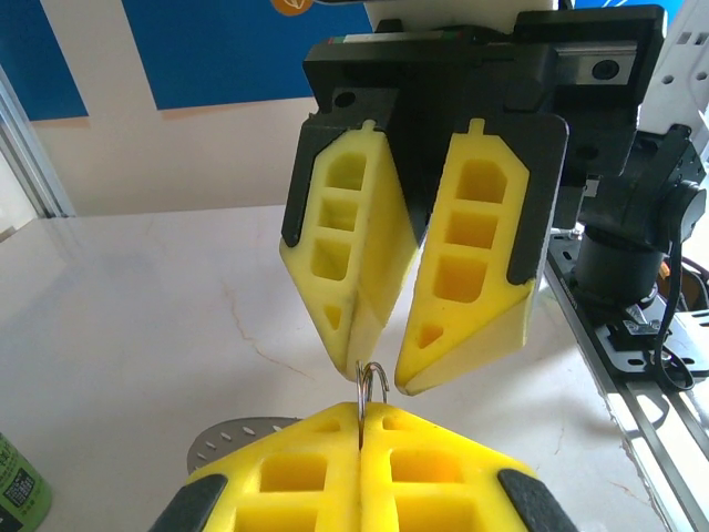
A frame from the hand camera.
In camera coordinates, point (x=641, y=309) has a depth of 14 inches.
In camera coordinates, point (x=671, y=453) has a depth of 11 inches.
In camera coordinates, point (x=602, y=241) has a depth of 14 inches.
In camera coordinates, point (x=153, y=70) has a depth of 24 inches.
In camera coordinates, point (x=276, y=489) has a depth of 3 inches.
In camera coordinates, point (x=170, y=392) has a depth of 14 inches.
